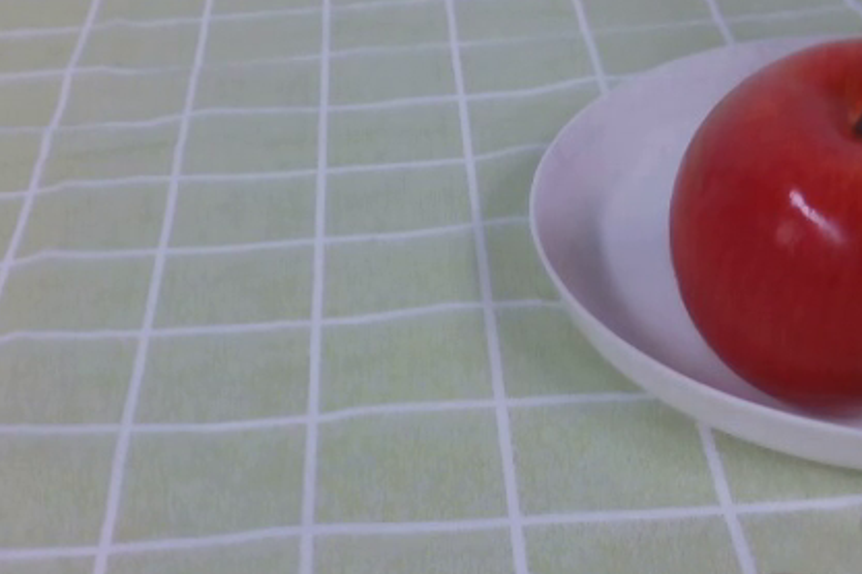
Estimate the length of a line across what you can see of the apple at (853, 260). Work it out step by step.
Physical span ≈ 8.1 cm
Edge pixels: (853, 38), (853, 409)
Span in the image = 409 − 38 = 371 px
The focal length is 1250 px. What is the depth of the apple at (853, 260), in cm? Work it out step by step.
Depth = focal length × physical span ÷ span in the image = 1250 × 8.1 ÷ 371 = 27.3 cm
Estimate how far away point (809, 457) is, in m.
0.285
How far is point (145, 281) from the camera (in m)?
0.370
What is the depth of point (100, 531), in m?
0.297
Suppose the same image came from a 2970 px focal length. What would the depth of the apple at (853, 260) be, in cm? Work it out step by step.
Depth = focal length × physical span ÷ span in the image = 2970 × 8.1 ÷ 371 = 64.8 cm
